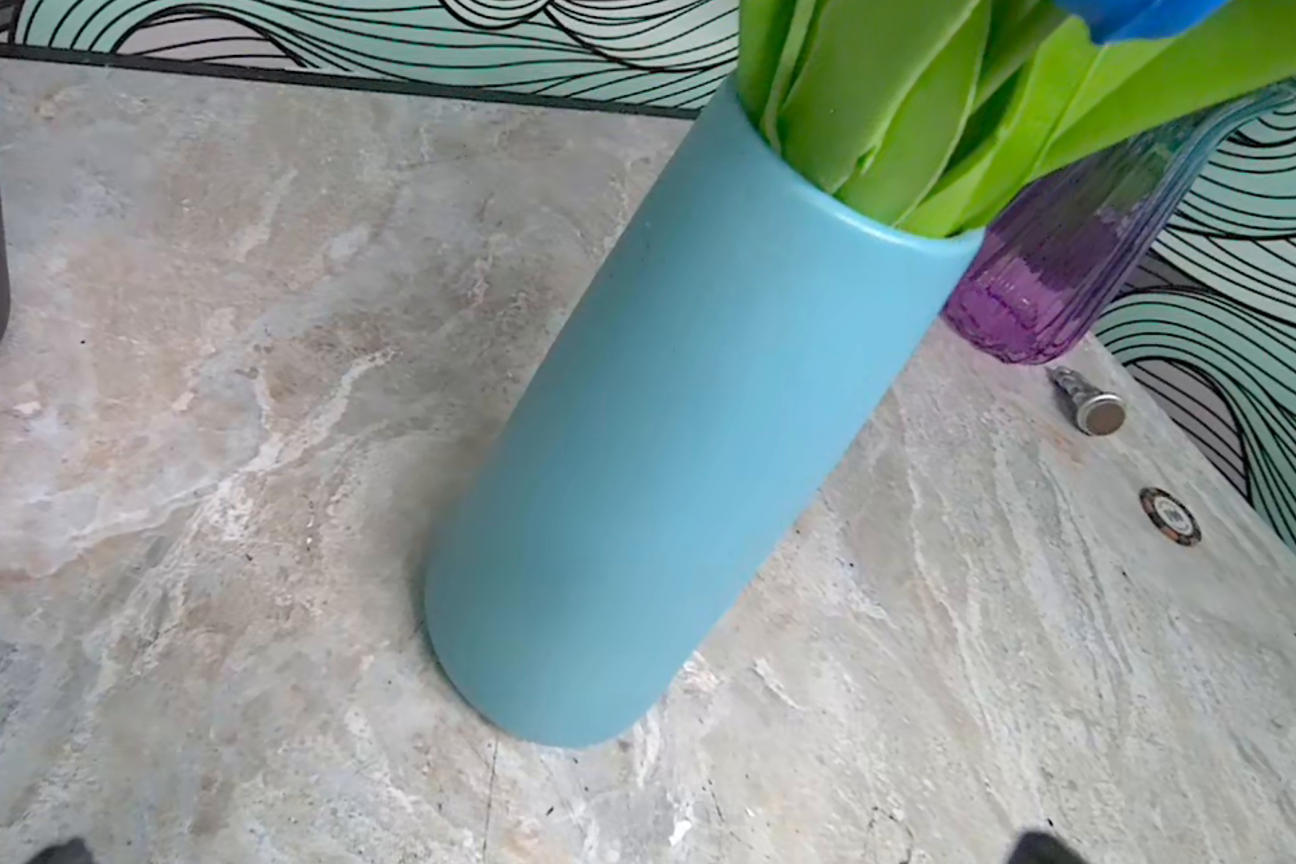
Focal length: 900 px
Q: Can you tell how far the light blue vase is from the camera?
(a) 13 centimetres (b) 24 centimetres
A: (b) 24 centimetres
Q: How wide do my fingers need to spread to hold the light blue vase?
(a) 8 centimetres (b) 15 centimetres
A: (a) 8 centimetres
